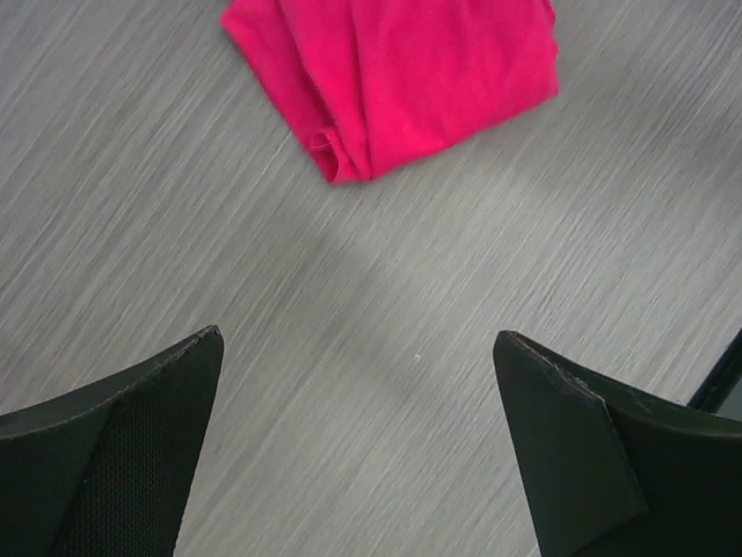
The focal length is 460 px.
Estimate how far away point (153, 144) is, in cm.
29.9
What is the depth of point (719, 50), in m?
0.32
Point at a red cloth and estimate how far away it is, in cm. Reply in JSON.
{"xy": [379, 84], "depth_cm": 25.9}
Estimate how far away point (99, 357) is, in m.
0.30
